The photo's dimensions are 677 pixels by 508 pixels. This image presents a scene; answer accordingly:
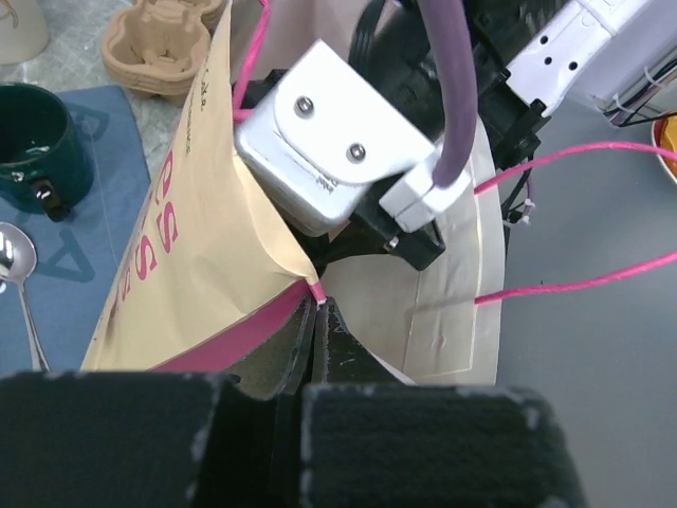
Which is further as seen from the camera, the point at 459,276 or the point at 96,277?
the point at 96,277

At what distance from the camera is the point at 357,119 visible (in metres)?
0.124

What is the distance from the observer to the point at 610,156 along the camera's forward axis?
639 millimetres

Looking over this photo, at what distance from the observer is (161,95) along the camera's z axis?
0.486m

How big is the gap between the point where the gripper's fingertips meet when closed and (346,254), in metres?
0.121

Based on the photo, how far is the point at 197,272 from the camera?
15.2 cm

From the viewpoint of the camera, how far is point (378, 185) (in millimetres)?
127

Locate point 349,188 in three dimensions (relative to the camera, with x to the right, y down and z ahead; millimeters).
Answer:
(4, -20, 123)

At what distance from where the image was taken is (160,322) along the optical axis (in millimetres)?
175

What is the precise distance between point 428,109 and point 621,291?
0.482 m

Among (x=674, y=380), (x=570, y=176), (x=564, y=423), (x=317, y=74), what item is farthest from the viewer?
(x=570, y=176)

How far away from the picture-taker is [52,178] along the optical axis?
357 millimetres

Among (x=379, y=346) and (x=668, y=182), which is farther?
(x=668, y=182)

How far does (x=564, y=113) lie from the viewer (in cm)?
66.0

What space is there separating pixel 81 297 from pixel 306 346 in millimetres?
355

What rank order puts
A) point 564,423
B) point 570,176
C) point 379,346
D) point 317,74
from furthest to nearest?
1. point 570,176
2. point 564,423
3. point 379,346
4. point 317,74

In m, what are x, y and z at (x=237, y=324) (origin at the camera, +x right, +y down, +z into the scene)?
(-0.037, 0.025, 0.154)

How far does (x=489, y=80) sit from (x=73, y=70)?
496 mm

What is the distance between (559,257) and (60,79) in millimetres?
637

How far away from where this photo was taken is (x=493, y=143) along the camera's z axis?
0.424m

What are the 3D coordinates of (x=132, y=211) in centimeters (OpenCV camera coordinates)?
(-20.8, -4.6, 41.9)

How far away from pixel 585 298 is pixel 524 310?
0.309 feet

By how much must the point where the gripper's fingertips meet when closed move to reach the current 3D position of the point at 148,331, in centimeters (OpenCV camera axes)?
(-7.8, 1.6, 3.3)

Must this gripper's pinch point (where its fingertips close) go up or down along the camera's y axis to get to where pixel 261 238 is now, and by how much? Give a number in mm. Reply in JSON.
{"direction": "up", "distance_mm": 23}

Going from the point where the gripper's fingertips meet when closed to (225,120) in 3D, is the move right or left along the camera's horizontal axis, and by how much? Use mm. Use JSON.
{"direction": "left", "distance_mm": 30}

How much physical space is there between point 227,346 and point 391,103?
0.123 meters

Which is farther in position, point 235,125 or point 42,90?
point 42,90
